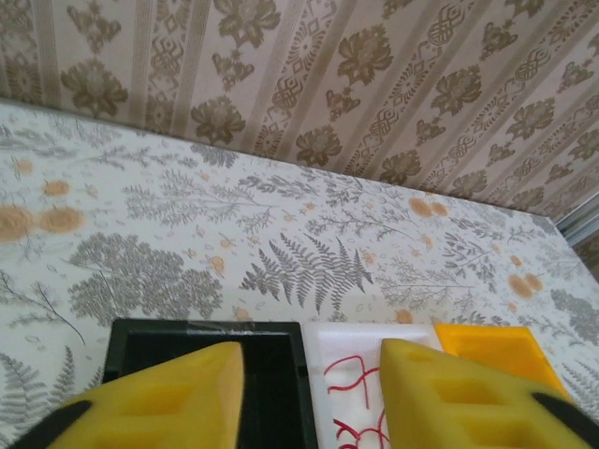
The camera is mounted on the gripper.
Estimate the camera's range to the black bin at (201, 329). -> Roughly 22.6 cm from the viewpoint.
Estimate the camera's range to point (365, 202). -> Roughly 51.0 cm from the viewpoint.
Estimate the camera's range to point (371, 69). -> Roughly 43.6 cm from the viewpoint.
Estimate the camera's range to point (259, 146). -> Roughly 50.2 cm from the viewpoint.
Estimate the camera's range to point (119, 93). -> Roughly 42.2 cm from the viewpoint.
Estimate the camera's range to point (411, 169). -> Roughly 57.2 cm from the viewpoint.
